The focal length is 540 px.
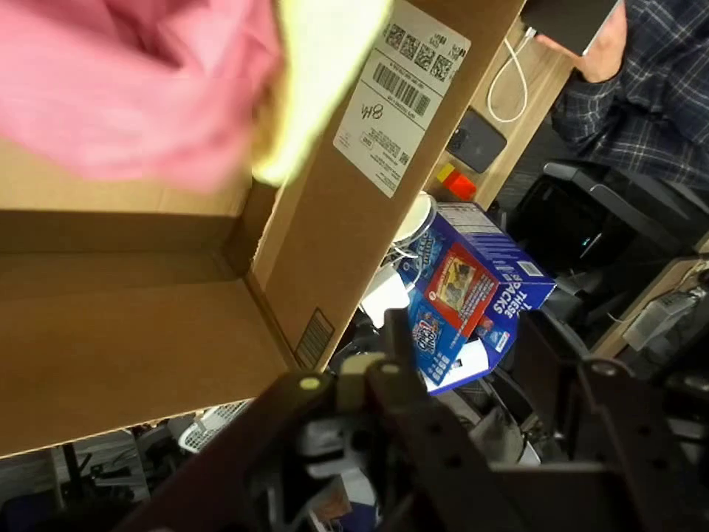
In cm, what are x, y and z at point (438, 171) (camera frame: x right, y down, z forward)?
(14.1, -15.8, 90.6)

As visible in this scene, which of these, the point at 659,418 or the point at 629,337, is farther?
the point at 629,337

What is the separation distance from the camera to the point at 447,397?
1.58 metres

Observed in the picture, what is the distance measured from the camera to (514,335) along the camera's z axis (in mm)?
954

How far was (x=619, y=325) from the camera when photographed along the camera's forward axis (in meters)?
2.15

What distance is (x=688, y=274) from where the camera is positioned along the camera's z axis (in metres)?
2.14

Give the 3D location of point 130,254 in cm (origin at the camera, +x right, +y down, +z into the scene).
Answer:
(-27.9, -1.4, 68.3)

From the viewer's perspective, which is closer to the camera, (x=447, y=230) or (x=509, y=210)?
(x=447, y=230)

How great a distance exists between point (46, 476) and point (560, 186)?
98.98 inches

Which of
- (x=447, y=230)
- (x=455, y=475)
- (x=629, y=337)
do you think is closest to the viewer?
(x=455, y=475)

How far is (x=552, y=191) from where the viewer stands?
8.463 ft

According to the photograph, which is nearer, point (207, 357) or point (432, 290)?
point (207, 357)

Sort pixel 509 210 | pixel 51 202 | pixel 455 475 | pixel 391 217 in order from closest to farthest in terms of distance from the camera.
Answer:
pixel 455 475
pixel 391 217
pixel 51 202
pixel 509 210

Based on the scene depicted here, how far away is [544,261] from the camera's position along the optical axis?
2.58m

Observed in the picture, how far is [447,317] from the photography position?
86.9 centimetres

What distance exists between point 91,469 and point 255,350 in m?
2.29

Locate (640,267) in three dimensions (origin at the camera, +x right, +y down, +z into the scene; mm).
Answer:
(1197, 5, 2233)

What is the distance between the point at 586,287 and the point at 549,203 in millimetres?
474

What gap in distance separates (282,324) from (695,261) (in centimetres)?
201.2

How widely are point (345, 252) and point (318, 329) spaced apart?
0.326 ft

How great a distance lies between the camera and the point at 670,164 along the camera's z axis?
1032 mm

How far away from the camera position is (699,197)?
2261 mm
